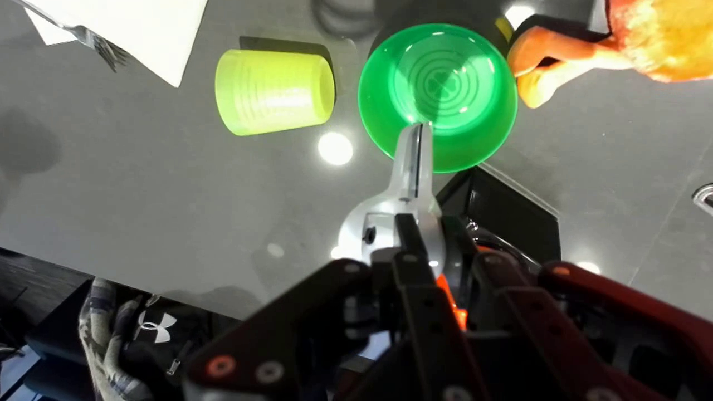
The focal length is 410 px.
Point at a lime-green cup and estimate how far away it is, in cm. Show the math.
Location: (276, 92)
Edges: (215, 92), (334, 92)
Size in the image = 334 - 215 = 119 px
Physical size ≈ 9.9 cm
Distance = focal length × physical size / size in the image = 410 × 9.9 / 119 = 34.1 cm
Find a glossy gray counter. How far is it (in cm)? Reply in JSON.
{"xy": [184, 211], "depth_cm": 57.9}
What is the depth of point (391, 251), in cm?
14.3
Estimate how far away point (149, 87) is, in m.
0.462
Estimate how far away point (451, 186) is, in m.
0.388
